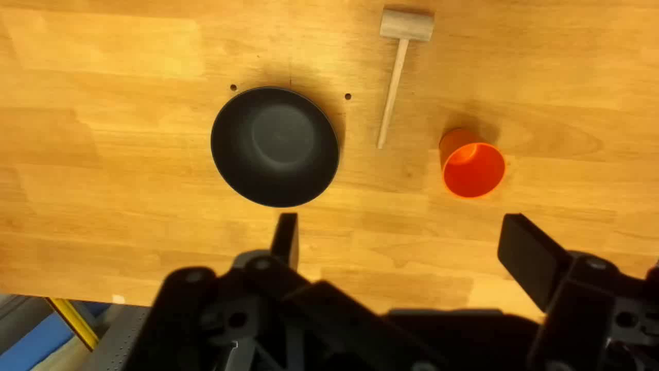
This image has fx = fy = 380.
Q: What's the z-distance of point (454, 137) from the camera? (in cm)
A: 50.9 cm
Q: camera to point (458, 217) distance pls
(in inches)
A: 23.7 in
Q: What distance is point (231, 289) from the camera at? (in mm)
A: 111 mm
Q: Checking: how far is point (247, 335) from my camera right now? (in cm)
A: 11.6 cm
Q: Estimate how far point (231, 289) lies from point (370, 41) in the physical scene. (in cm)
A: 44.4 cm
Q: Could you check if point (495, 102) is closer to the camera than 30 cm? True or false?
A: False
